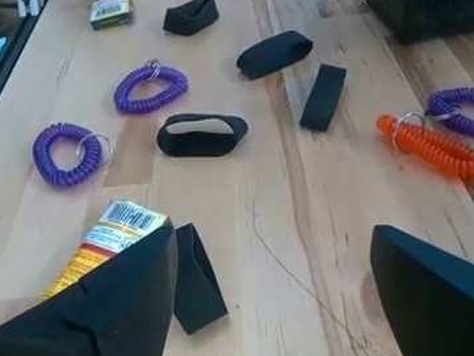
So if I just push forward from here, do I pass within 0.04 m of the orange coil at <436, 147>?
no
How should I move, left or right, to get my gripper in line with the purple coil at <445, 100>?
right
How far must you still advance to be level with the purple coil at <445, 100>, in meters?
0.184 m
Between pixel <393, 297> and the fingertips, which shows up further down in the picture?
pixel <393, 297>
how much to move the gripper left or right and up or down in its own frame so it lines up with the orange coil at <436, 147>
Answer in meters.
right by 0.103 m and down by 0.021 m
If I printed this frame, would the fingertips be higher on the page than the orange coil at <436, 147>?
no
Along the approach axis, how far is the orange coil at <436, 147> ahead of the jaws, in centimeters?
14.2 cm
